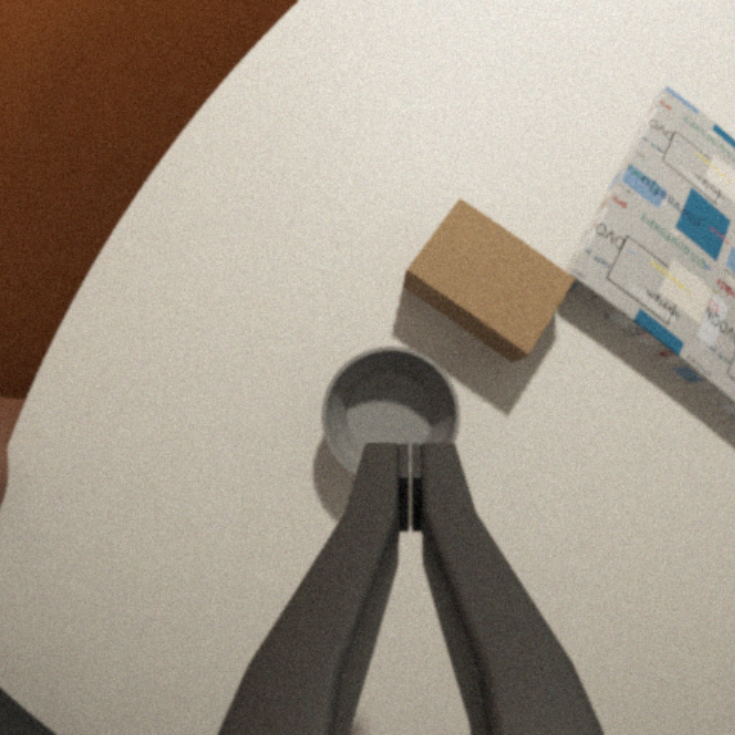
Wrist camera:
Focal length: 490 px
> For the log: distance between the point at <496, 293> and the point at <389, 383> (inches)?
2.8
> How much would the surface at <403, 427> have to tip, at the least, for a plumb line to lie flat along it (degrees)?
90
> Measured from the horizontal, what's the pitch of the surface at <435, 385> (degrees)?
70
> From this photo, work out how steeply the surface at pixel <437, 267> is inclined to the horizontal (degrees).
0
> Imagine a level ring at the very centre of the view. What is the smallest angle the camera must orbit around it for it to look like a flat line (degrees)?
84
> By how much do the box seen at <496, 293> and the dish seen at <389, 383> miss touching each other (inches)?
1.1
